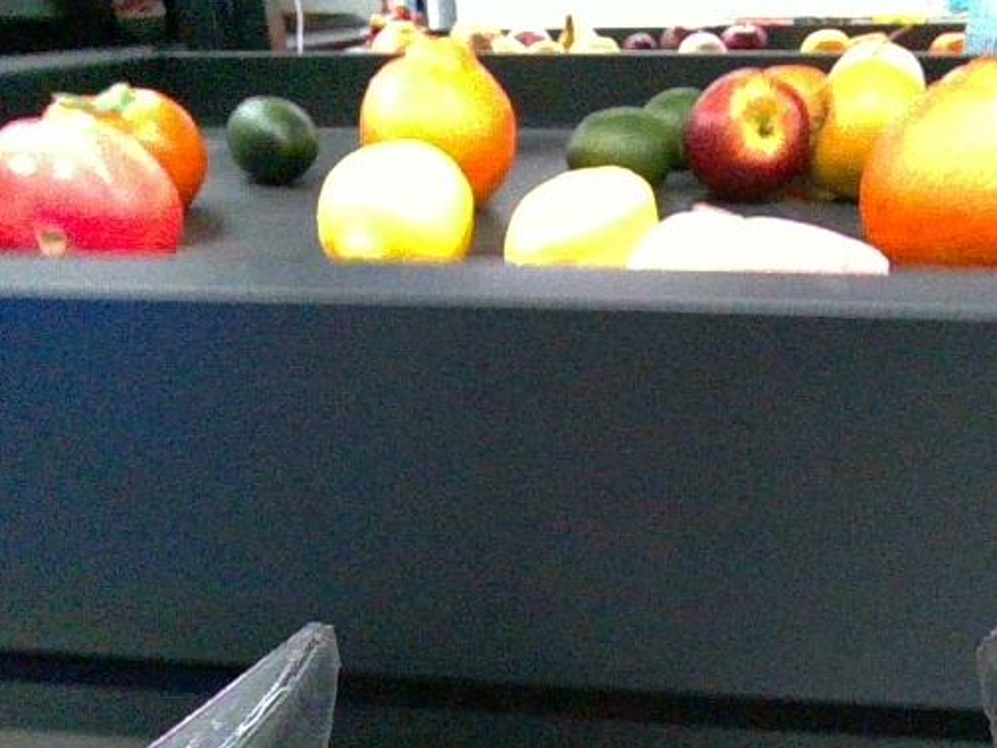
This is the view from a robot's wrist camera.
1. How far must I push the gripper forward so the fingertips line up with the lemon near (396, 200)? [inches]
12.0 in
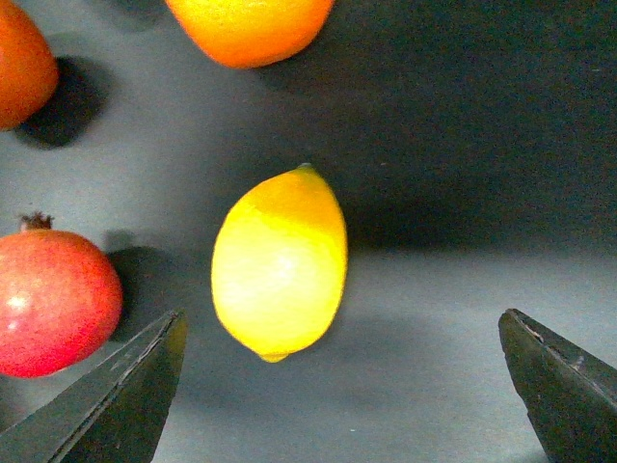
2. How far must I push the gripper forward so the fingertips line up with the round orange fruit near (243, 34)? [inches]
4.9 in
